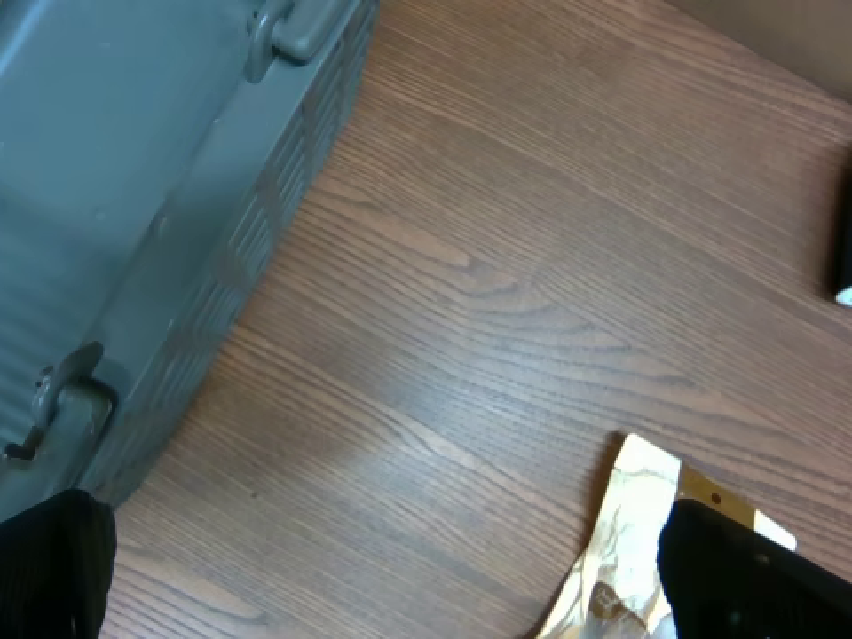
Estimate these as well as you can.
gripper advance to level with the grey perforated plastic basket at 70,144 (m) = 0.334
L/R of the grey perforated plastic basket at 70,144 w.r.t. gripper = left
